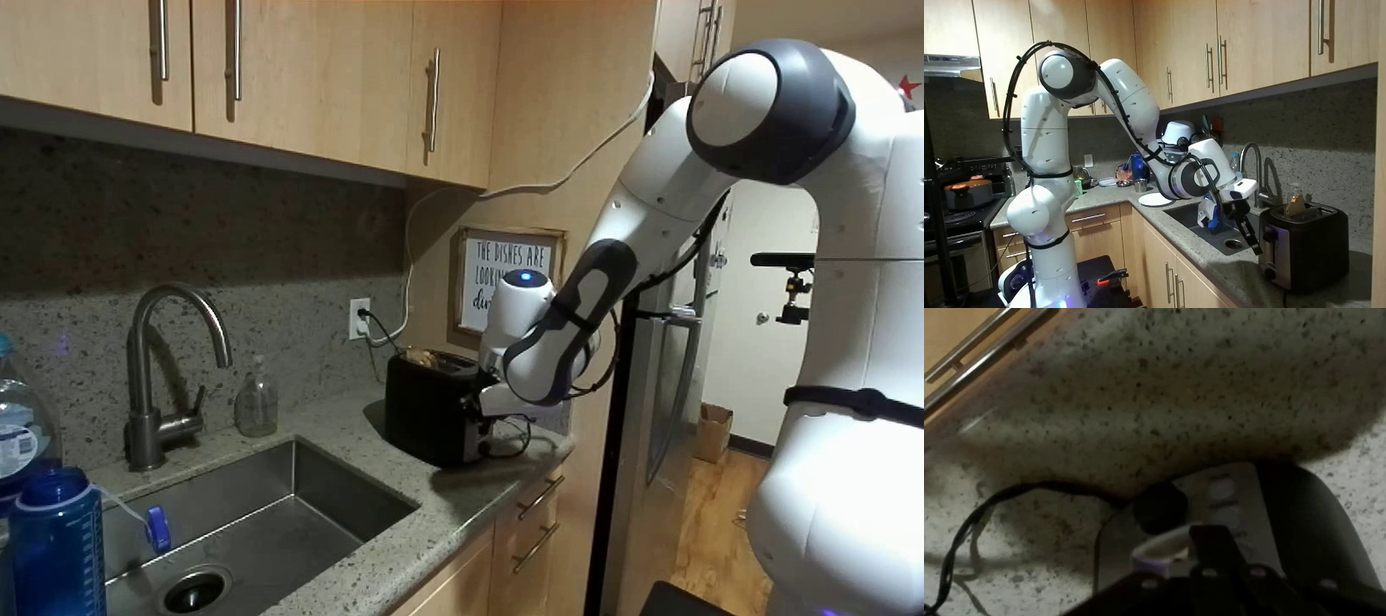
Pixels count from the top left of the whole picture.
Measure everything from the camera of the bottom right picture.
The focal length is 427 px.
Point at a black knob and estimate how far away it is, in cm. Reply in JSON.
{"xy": [1161, 508], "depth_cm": 21.9}
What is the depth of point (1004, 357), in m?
0.300
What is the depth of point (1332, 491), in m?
0.270
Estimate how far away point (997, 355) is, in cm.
29.6
